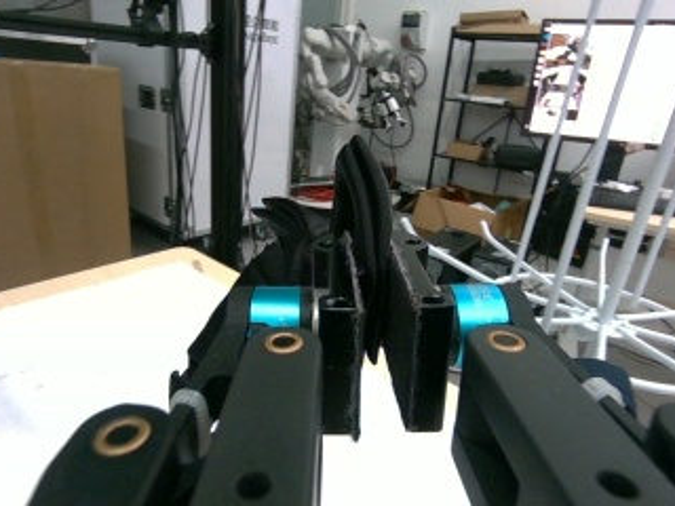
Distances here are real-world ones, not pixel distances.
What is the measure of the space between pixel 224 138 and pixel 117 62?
1225 mm

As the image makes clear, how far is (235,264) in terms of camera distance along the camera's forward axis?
1.551 meters

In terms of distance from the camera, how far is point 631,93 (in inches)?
55.63

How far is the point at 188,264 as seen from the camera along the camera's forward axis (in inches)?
29.35

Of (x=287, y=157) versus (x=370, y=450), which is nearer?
(x=370, y=450)

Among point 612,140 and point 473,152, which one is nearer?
point 612,140

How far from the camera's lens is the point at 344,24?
3032 millimetres

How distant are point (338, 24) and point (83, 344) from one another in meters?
2.990

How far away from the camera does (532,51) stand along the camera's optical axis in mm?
2876

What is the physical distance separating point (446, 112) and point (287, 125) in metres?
1.314

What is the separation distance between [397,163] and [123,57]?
206.8cm

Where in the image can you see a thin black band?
[368,226]

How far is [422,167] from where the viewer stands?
3461mm

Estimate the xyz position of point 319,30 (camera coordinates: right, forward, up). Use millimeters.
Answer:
(-110, 2755, 1346)

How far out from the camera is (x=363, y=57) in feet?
10.003

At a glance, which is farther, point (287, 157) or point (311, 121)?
point (311, 121)

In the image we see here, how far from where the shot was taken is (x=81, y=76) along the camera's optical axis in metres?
1.687

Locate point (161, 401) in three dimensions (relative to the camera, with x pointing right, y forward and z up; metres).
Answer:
(-0.164, 0.420, -0.139)
